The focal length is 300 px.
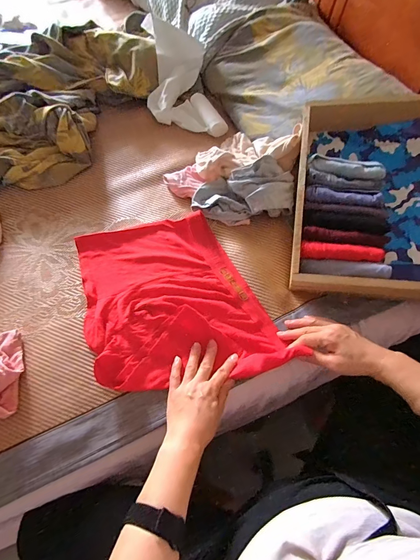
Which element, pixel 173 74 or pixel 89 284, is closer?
pixel 89 284

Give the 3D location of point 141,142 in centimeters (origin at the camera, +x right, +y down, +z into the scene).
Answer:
(-17.3, -34.5, 75.0)

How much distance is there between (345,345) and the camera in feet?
1.46

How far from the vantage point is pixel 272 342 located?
0.51 meters

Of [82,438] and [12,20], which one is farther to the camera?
[12,20]

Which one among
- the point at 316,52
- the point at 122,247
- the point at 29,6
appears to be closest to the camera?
the point at 122,247

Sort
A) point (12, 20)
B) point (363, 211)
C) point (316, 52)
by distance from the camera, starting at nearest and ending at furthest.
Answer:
point (363, 211)
point (316, 52)
point (12, 20)

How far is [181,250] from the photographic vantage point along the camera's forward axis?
0.59 meters

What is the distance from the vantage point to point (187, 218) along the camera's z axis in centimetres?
59.6

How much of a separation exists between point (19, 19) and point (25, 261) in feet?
3.11

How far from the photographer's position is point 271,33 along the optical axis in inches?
30.93

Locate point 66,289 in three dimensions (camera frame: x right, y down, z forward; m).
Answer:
(-0.271, 0.017, 0.566)

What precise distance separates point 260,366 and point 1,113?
2.583 feet

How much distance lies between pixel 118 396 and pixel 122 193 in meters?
0.44

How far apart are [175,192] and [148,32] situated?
47.0 cm

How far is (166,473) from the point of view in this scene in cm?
36.7

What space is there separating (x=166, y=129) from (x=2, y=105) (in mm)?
367

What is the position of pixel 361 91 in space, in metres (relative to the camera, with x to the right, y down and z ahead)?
(0.328, -0.409, 0.649)

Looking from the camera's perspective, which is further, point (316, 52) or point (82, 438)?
point (316, 52)

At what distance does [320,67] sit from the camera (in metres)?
0.71

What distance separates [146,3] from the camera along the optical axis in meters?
1.01

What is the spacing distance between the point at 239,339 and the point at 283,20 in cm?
85.0

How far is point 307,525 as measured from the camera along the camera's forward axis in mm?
329
